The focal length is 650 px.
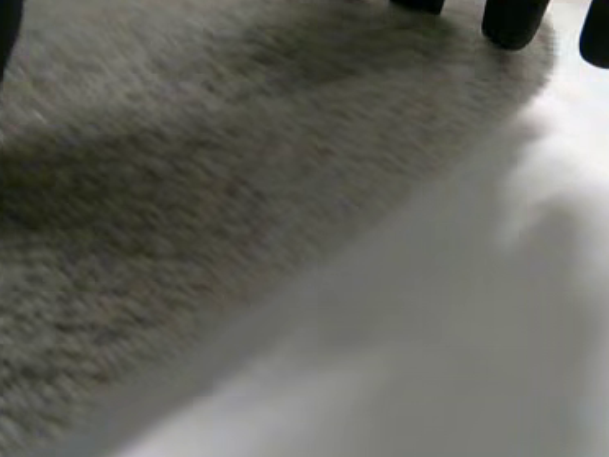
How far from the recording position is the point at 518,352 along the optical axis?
13.7 cm

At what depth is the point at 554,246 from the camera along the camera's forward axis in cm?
17.5

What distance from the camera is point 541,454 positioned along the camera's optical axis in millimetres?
114

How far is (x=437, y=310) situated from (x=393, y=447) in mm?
46

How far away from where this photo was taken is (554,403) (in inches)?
4.93

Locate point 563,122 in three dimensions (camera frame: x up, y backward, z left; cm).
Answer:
(4.2, -25.6, -10.3)

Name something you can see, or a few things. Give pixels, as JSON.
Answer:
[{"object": "towel", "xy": [172, 167]}]

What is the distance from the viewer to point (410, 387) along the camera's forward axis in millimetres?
102

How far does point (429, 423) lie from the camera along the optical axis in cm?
10.6

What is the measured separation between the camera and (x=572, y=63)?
0.332 meters

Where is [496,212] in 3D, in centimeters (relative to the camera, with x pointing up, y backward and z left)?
(0.4, -18.0, -5.4)

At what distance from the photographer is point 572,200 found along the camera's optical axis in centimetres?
19.9

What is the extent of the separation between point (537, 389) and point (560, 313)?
0.092ft

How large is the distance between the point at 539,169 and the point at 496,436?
0.395ft
